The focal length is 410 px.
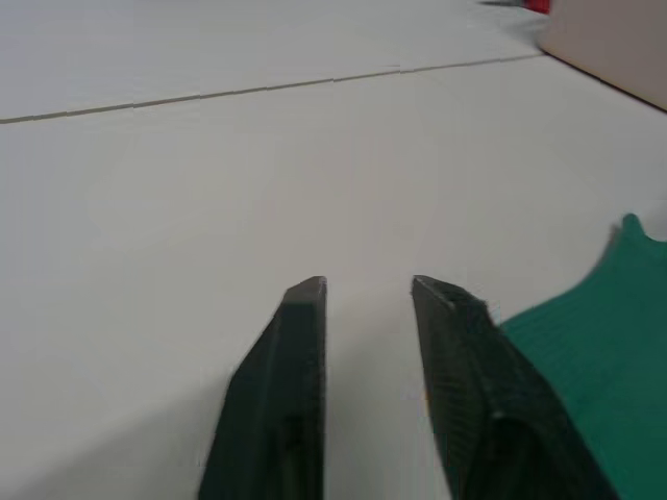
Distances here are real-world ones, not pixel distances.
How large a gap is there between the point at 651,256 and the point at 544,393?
0.662 feet

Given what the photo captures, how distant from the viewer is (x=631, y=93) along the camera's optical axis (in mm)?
426

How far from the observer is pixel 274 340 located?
68mm

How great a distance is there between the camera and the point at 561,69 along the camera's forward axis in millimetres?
445

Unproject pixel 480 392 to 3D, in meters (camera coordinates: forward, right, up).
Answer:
(0.060, 0.022, -0.021)

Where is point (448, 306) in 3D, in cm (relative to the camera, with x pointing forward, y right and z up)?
(7.5, 2.1, -1.0)

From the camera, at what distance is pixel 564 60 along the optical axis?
0.46 metres

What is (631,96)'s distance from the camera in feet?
1.40

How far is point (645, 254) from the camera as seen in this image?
0.21 m

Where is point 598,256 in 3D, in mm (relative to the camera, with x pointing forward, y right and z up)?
(211, 138, -4)

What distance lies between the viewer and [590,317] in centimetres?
17.4

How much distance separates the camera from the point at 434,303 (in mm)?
81

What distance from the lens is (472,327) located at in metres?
0.07
